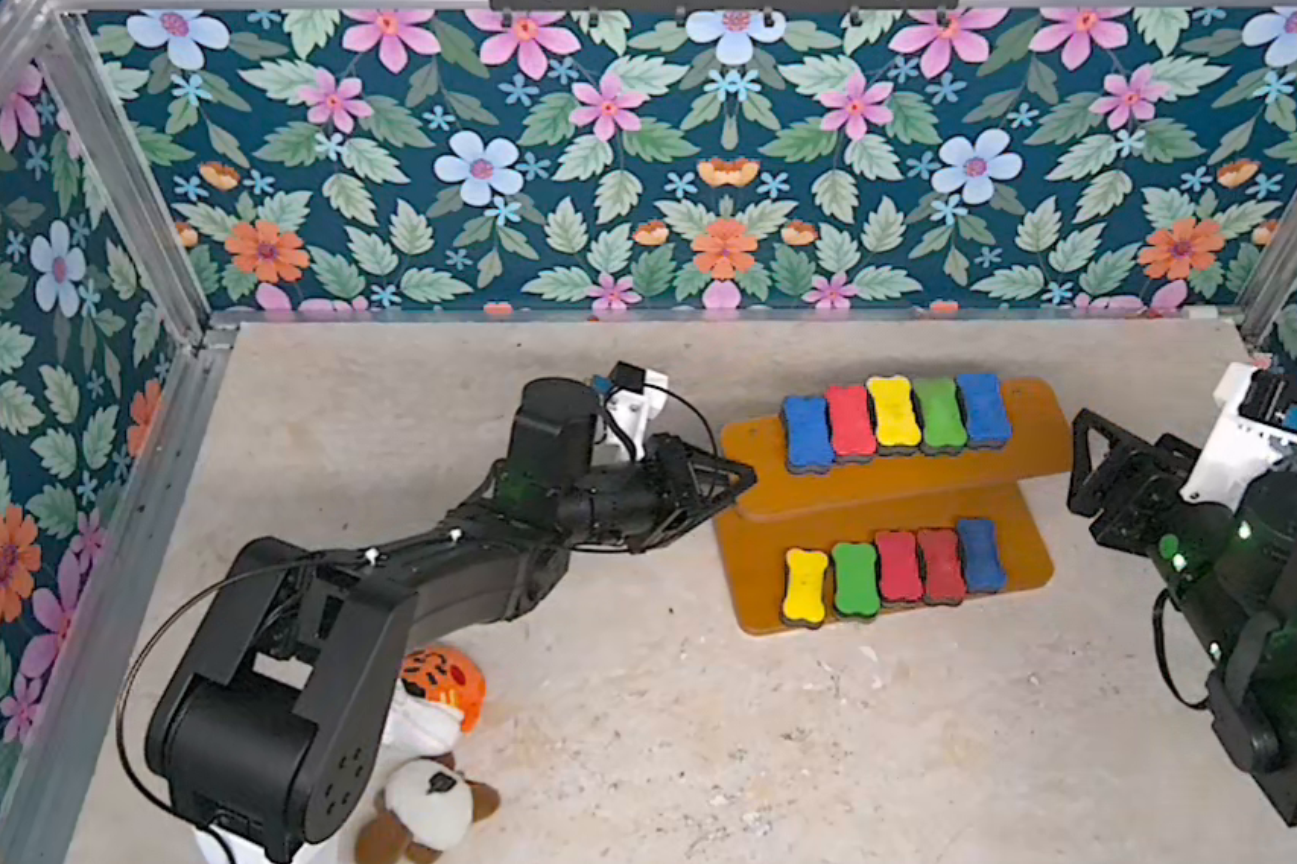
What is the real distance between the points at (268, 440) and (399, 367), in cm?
15.5
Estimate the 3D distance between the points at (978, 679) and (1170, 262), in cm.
55.2
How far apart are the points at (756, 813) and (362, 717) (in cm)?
45.2
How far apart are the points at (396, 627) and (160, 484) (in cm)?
70.1
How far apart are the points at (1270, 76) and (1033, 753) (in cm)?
66.4
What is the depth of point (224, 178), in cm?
113.5
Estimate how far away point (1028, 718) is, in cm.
93.8
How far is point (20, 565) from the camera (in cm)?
97.9
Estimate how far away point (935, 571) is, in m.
0.997
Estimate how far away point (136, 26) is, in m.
1.002
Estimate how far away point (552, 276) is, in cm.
122.9
